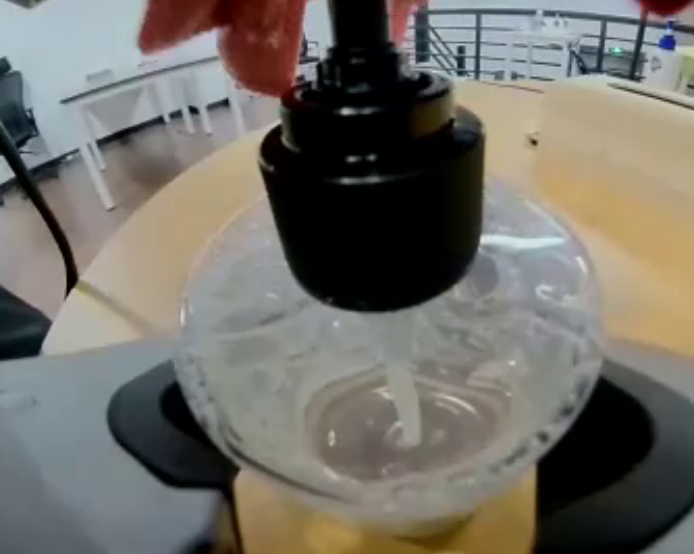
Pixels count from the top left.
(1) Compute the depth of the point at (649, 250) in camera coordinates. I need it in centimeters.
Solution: 16 centimeters
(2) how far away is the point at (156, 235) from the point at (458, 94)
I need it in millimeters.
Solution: 525 millimeters
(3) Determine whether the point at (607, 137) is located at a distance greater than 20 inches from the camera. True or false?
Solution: False
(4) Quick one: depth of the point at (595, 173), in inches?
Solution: 9 inches
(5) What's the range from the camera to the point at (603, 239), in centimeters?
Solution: 18 centimeters
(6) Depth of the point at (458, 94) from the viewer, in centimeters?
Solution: 48 centimeters
